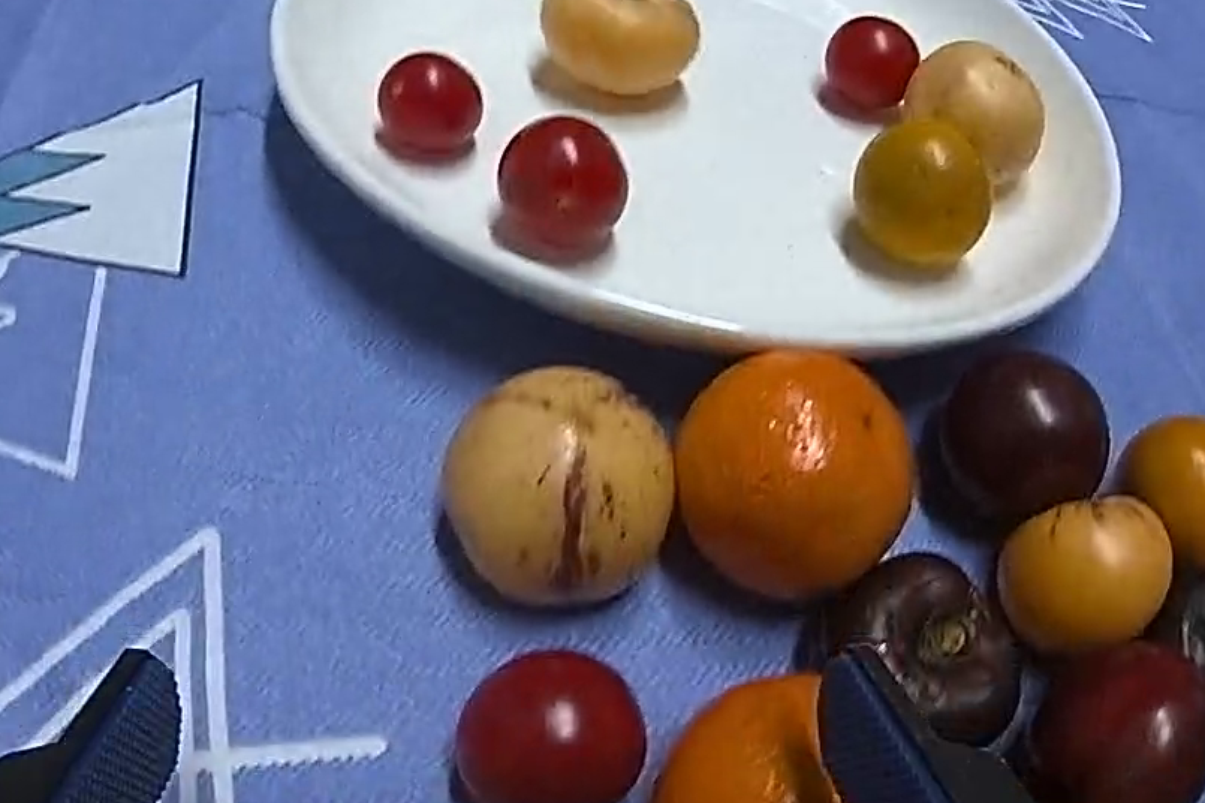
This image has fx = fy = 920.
lens-to-red tomato at x=559, y=171 distance: 20 cm.
breadth of the red tomato at x=559, y=171: 3 cm.
distance the white plate at x=725, y=252 to the red tomato at x=559, y=171: 5 cm.
the white plate depth: 23 cm.
